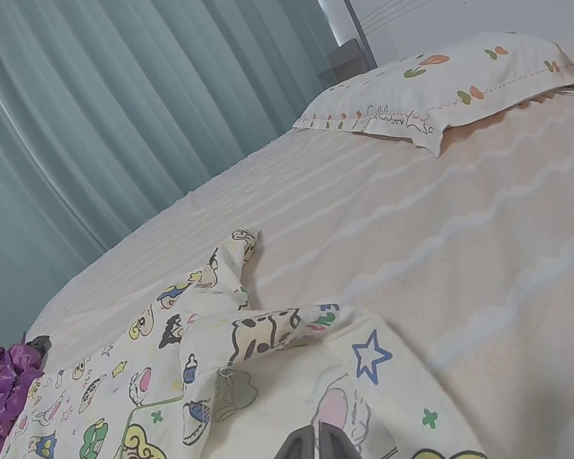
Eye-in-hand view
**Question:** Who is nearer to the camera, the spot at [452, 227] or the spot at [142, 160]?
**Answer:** the spot at [452, 227]

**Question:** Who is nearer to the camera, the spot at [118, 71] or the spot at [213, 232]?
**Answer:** the spot at [213, 232]

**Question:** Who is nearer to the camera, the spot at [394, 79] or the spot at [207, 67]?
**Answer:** the spot at [394, 79]

